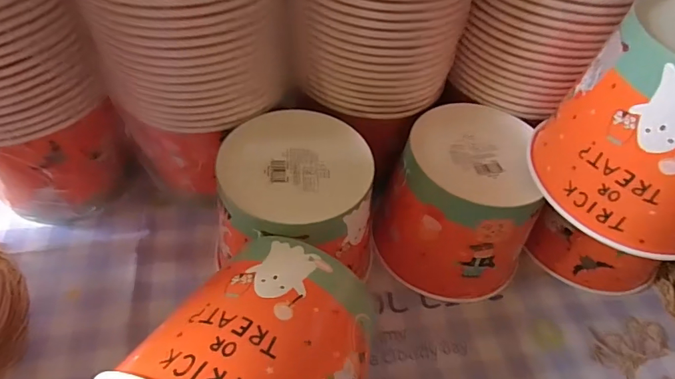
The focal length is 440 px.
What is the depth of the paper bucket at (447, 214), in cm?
43.5
